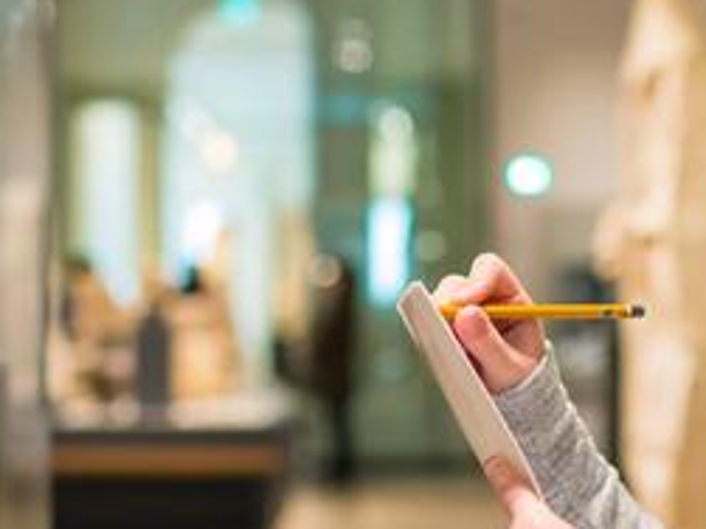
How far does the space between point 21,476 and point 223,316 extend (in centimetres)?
597

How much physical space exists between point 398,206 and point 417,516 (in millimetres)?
2466

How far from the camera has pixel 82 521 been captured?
736cm

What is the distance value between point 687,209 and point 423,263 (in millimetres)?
5364

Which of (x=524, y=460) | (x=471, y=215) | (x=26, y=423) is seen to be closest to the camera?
(x=524, y=460)

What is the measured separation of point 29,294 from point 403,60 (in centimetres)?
770

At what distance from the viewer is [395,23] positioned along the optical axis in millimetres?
10138

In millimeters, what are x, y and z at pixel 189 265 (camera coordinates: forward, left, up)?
(8514, 807, -7)

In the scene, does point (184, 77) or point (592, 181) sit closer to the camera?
point (592, 181)

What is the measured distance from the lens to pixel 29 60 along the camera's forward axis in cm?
247

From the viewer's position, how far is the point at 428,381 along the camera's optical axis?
400 inches

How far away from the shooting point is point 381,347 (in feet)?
33.0

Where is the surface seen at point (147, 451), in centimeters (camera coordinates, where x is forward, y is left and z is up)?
(724, 86, -79)

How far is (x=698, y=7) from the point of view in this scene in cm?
449

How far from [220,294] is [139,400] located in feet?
3.03

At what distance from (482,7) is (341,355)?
2062 millimetres

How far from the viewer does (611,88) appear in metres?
7.40

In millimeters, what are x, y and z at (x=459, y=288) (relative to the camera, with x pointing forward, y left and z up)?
(1208, -76, -17)

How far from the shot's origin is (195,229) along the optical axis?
9407 mm

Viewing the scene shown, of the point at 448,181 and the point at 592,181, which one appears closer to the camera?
the point at 592,181

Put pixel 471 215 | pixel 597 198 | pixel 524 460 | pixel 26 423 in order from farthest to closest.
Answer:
pixel 471 215 → pixel 597 198 → pixel 26 423 → pixel 524 460

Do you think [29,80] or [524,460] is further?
[29,80]

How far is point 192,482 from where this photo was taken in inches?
289
